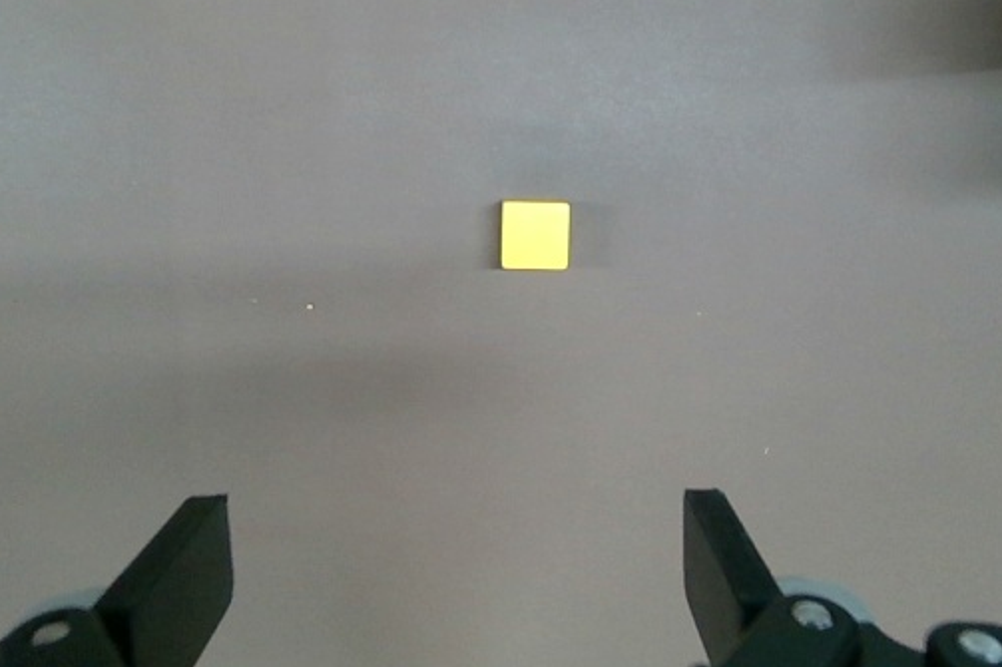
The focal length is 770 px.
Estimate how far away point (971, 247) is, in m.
0.619
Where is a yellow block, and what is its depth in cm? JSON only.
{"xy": [532, 223], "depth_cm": 56.6}
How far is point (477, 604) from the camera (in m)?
0.641
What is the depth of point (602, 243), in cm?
61.8
